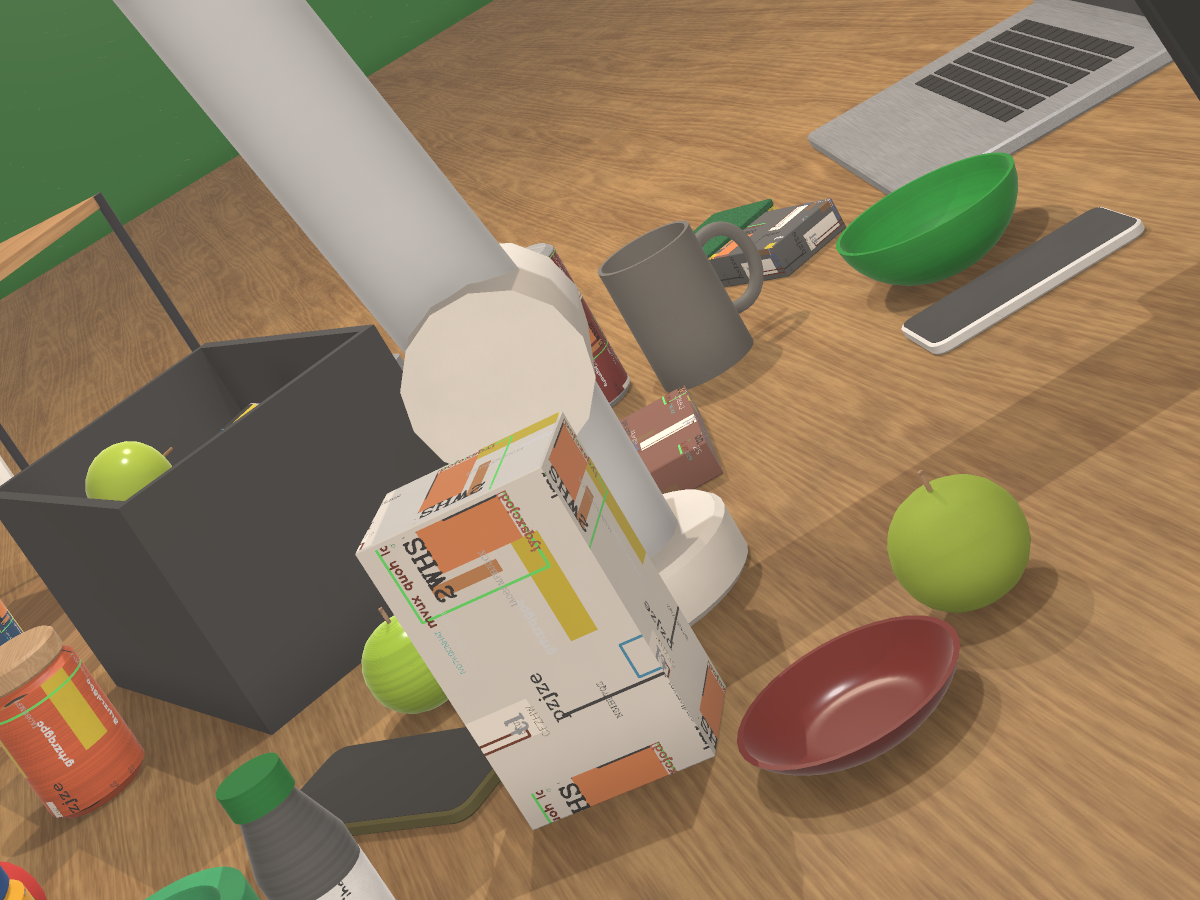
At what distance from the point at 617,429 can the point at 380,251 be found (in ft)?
0.53

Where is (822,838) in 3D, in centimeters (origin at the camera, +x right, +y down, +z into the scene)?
(9.1, 15.8, 86.1)

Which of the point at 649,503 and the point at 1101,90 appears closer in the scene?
the point at 649,503

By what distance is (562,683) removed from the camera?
3.167 ft

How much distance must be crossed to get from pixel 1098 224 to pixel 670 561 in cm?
38.7

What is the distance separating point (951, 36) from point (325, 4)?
2609mm

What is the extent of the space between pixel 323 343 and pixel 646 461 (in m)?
0.24

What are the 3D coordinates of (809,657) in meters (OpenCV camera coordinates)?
(0.095, 0.094, 0.963)

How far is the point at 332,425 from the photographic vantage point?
1315 millimetres

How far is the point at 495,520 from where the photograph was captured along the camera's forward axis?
93.6cm

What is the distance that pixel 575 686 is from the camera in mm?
965

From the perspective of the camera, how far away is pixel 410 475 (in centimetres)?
134.2

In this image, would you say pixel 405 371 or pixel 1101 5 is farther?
pixel 1101 5

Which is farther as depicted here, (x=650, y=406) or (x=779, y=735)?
(x=650, y=406)

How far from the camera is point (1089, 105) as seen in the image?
5.087ft

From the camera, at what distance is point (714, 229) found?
147.5 centimetres

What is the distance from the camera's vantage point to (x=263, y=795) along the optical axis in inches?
33.68
